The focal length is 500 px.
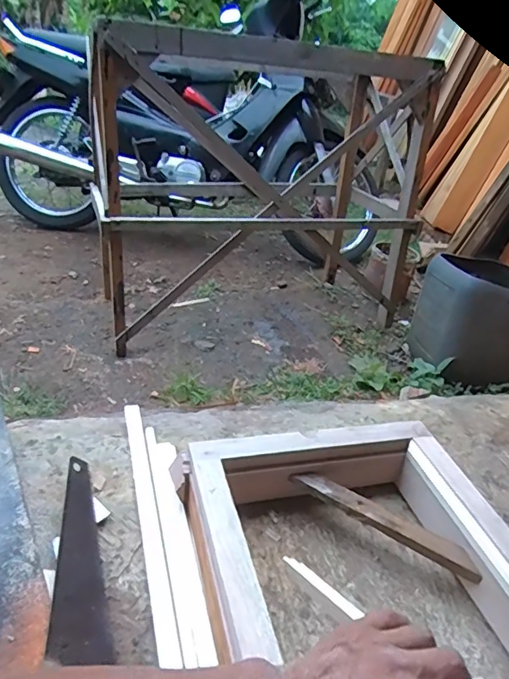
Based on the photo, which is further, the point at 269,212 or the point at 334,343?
the point at 334,343

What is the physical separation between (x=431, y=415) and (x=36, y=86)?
2.197 meters

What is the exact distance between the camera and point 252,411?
1.167 metres

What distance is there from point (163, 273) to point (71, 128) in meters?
0.830

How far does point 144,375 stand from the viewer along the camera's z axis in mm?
1334

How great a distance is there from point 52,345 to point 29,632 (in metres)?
0.928

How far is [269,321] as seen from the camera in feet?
5.449

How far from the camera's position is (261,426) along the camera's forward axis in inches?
41.13

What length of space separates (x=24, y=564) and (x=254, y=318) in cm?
112.0

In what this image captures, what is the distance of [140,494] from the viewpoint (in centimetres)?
83.9

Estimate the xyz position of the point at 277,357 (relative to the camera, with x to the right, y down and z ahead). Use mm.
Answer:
(67, 53, 1478)

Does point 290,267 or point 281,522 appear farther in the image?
point 290,267

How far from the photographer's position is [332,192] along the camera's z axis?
6.655ft

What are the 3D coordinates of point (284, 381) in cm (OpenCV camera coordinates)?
(8.1, 11.2, 134.7)

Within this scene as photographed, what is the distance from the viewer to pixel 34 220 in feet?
7.550

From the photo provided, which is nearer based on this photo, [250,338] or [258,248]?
[250,338]

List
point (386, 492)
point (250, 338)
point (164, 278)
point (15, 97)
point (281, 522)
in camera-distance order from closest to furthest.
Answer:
1. point (281, 522)
2. point (386, 492)
3. point (250, 338)
4. point (164, 278)
5. point (15, 97)

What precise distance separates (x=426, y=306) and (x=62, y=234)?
5.211 feet

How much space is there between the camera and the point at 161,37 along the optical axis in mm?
1102

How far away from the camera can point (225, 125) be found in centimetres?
216.8

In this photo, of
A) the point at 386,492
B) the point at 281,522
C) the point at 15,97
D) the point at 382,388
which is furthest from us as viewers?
the point at 15,97

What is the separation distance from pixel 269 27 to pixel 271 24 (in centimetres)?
1.6

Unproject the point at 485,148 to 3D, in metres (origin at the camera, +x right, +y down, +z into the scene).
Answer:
(1.125, -0.931, 2.421)
